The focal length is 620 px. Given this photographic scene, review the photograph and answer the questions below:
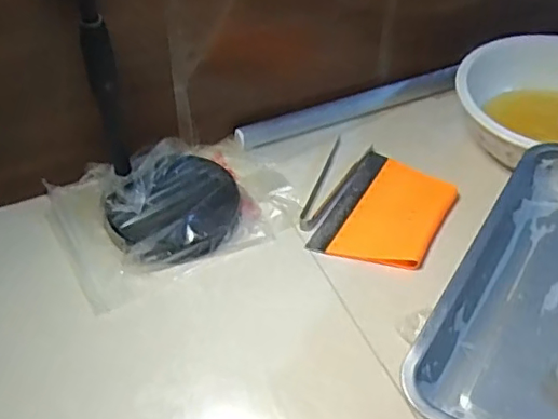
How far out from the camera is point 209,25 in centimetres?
79.9

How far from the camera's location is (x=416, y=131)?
0.910 meters

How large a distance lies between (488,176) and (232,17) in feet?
1.275

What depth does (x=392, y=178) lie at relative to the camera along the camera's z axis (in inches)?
32.98

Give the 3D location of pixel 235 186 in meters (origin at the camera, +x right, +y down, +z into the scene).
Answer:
(-0.057, -0.030, 0.810)

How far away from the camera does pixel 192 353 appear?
65.8cm

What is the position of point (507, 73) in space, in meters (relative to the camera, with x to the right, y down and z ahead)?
(0.319, -0.189, 0.908)

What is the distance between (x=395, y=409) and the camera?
604 millimetres

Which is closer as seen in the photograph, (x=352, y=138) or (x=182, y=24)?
(x=182, y=24)

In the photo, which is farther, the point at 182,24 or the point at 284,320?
the point at 182,24

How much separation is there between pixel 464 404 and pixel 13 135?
79.8 centimetres

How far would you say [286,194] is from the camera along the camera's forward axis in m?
0.807

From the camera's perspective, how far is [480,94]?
2.964 feet

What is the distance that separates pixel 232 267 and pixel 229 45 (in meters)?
0.308

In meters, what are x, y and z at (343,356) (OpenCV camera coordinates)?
(0.066, 0.153, 0.648)

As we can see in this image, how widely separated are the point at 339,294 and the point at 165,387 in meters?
0.217

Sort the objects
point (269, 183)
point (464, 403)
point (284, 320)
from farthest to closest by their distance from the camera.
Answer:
1. point (269, 183)
2. point (284, 320)
3. point (464, 403)

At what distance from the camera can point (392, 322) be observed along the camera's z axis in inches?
26.49

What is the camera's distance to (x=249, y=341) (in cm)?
66.9

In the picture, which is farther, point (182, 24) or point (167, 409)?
point (182, 24)

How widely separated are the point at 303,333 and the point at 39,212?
39.4cm

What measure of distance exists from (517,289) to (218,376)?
31.5 cm

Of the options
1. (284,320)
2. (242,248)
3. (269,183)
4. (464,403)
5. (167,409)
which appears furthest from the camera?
(269,183)
